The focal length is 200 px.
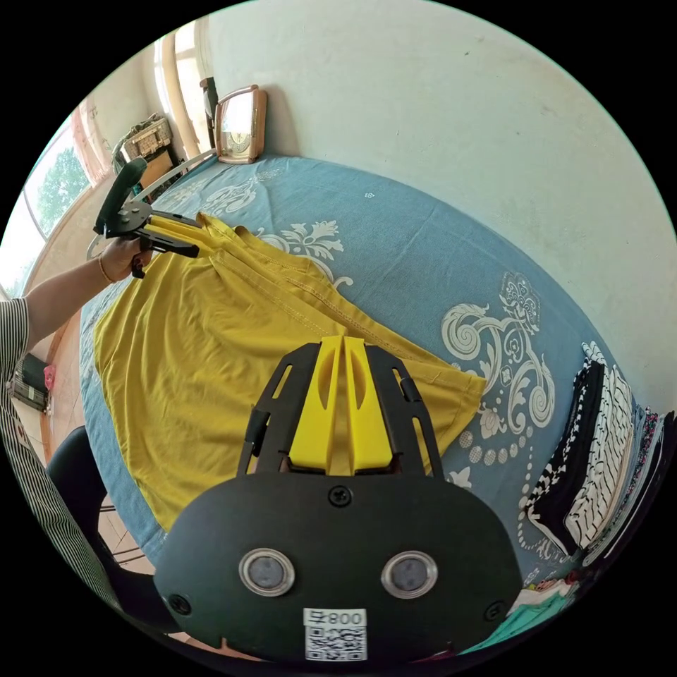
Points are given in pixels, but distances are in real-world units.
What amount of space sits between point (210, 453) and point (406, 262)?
477 millimetres

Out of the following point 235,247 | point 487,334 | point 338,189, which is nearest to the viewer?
point 487,334

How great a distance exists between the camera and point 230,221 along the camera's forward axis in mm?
461

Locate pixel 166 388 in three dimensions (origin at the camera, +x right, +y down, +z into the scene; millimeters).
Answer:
(-312, 82, 267)

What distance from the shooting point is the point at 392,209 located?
43.8cm

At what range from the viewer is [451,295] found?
339 millimetres

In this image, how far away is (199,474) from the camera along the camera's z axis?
0.207 m

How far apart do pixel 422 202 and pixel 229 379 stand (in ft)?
2.059

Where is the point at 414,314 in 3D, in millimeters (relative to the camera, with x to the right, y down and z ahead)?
(126, -49, 326)

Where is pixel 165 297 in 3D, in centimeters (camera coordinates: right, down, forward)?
(-40.2, -10.3, 34.1)

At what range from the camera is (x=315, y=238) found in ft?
1.318

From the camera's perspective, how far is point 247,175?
23.33 inches

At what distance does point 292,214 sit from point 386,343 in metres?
0.411

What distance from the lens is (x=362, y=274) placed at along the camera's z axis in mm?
360

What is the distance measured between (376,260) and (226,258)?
1.066ft

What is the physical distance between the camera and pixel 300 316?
1.006 ft

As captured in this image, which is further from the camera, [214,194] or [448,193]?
[214,194]

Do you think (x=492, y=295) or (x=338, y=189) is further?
(x=338, y=189)

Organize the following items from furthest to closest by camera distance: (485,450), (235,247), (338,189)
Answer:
(338,189)
(235,247)
(485,450)

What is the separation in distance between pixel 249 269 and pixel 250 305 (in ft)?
0.296

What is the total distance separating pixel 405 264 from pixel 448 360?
20.5 cm

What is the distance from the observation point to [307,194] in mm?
480

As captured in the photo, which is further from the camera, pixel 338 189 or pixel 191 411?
pixel 338 189
